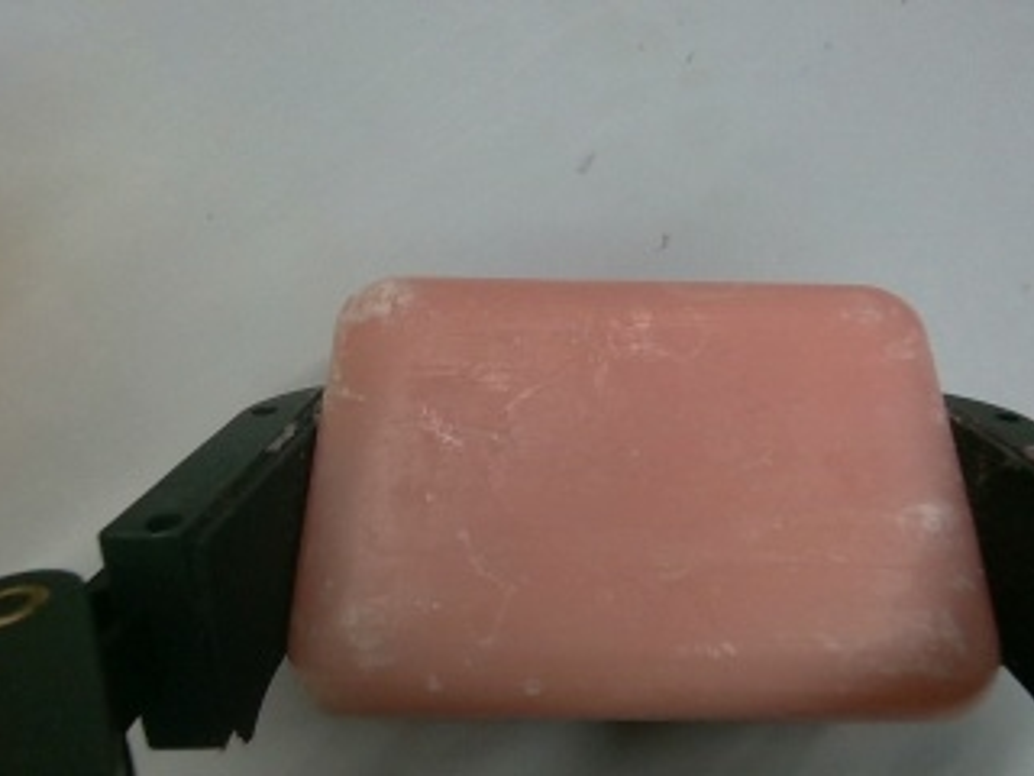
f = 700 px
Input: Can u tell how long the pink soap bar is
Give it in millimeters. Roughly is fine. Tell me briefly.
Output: It's about 71 millimetres long.
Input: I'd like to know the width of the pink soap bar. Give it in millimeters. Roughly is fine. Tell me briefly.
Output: That'd be about 47 millimetres.
